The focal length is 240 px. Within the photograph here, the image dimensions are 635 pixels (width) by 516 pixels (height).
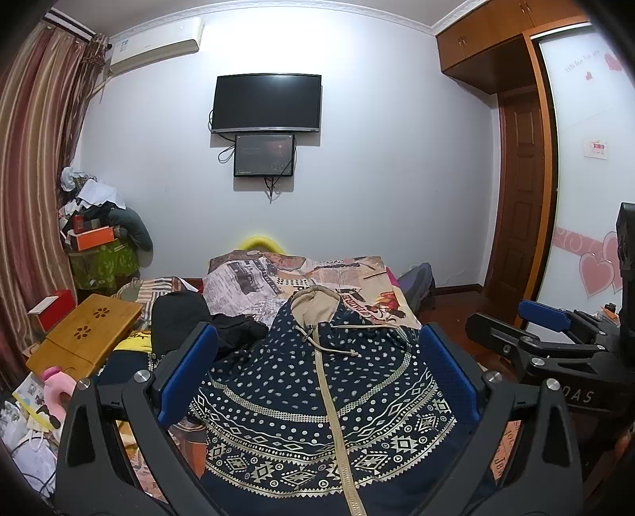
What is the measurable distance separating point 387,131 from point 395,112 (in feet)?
0.580

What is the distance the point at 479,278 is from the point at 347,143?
1864 mm

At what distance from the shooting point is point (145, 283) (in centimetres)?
101.7

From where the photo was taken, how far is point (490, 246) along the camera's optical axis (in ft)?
6.366

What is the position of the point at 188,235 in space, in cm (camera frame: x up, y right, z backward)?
(14.2, -93.3, -158.7)

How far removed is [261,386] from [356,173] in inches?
60.31

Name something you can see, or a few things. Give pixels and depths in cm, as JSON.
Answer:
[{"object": "bed", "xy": [356, 278], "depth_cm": 98.6}, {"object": "wall TV", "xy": [265, 102], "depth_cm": 134.7}]

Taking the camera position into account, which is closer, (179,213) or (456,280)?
(179,213)

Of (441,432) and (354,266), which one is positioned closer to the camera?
(441,432)

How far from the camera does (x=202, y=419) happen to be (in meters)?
0.340

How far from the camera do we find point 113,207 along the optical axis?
45.29 inches

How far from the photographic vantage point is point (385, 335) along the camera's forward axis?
1.689ft

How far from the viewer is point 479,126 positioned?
1649mm

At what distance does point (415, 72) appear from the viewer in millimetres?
1448

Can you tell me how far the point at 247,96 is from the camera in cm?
131.2

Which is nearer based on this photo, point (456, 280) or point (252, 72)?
point (252, 72)

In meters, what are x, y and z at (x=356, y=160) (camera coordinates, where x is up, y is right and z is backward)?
(0.667, 0.277, -1.616)

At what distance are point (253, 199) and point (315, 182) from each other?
43.8cm
